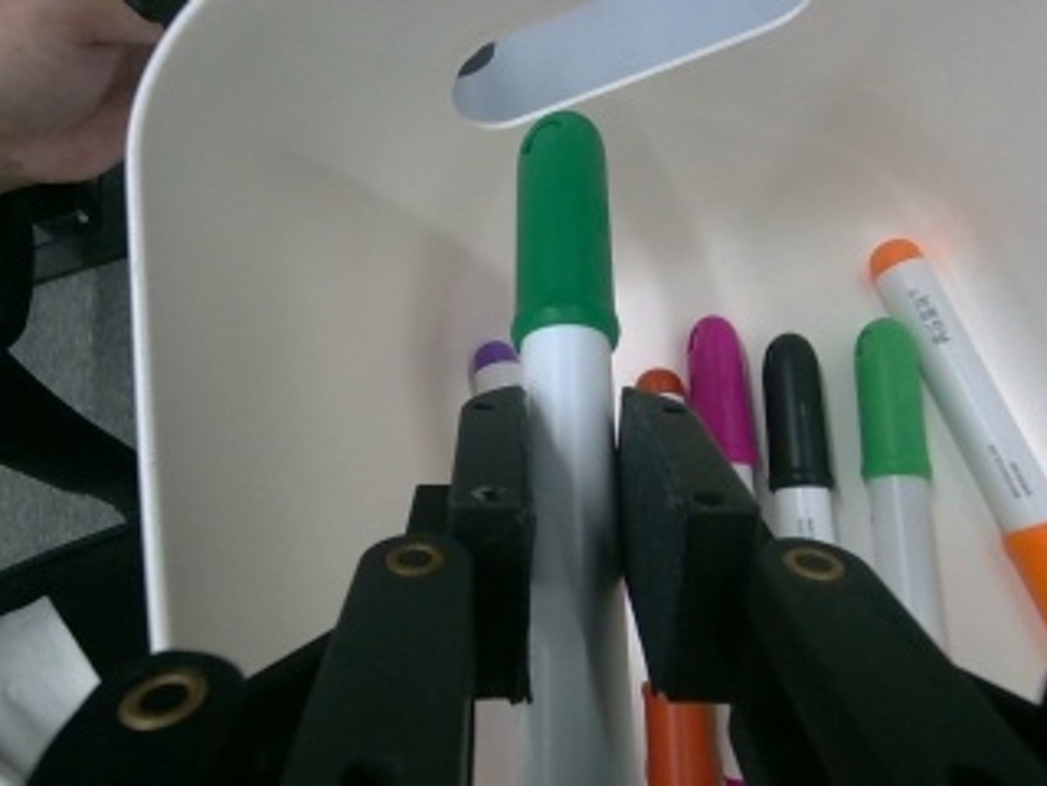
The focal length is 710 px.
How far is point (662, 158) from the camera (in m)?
0.19
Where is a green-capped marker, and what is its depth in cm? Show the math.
Position in the image: (888, 361)
Opposite edges: (887, 318), (896, 472)
Apparent size = sqrt((896 - 887)^2 + (472 - 318)^2) = 154 px
True size ≈ 4.3 cm
Depth = focal length * true size / apparent size = 710 * 4.3 / 154 = 19.8 cm
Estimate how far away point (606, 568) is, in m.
0.09
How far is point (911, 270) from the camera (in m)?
0.20
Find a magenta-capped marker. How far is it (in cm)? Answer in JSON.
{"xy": [718, 388], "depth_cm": 20.2}
